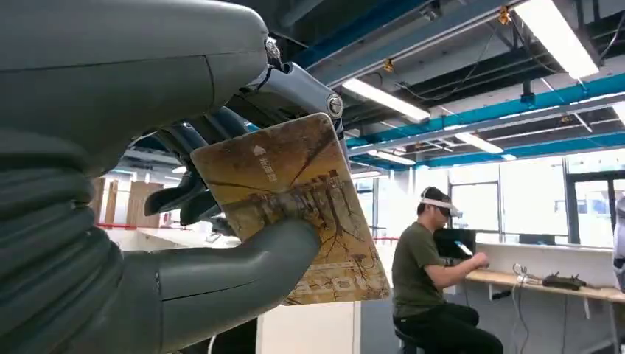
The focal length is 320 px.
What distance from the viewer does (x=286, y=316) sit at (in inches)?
19.69

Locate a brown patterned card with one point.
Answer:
(295, 200)

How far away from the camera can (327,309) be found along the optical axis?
0.554m
